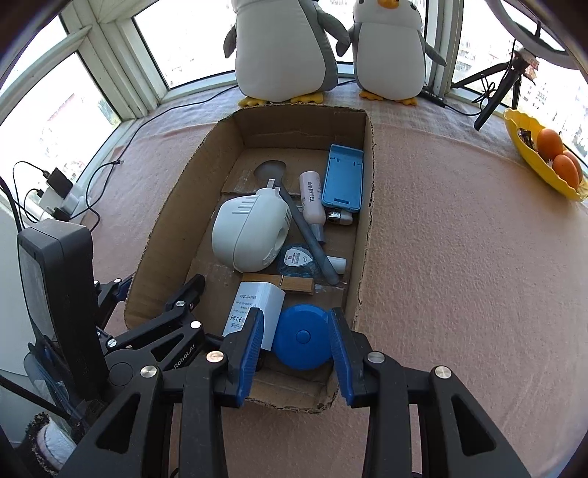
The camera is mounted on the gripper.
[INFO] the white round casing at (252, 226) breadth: 6.6 centimetres
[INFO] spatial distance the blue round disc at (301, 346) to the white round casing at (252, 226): 9.3 centimetres
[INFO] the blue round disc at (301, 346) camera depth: 15.5 centimetres
